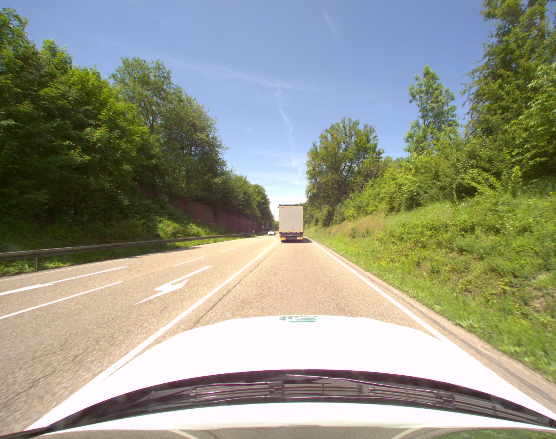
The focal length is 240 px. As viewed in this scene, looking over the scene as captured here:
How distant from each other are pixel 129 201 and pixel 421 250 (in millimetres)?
24058

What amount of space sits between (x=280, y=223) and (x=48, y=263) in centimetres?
1634

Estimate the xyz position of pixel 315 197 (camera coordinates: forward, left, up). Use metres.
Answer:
(51.92, -8.52, 4.80)

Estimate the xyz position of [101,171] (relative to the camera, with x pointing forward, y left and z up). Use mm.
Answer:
(15991, 11153, 2993)

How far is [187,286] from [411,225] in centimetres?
937

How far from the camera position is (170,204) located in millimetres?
31822

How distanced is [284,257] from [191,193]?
25.2 meters

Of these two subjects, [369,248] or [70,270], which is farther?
[369,248]

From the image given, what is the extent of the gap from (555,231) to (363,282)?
13.3ft

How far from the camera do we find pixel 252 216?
67.7 metres

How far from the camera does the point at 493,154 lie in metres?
8.63

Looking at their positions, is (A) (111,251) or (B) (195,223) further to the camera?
(B) (195,223)

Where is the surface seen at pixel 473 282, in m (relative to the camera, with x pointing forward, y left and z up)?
(4.95, -4.41, -1.39)

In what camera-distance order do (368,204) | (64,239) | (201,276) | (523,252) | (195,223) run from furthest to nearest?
(195,223), (368,204), (64,239), (201,276), (523,252)

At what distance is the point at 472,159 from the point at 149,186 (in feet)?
96.4

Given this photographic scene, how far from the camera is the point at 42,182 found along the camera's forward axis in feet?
43.0

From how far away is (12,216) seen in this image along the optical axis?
11844mm

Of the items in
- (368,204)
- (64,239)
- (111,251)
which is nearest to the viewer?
(64,239)

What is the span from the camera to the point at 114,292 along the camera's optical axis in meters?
5.99

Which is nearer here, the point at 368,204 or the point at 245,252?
the point at 245,252

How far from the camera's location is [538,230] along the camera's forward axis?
4496 millimetres

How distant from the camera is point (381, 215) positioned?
16456mm

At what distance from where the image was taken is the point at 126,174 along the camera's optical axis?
17.4 m
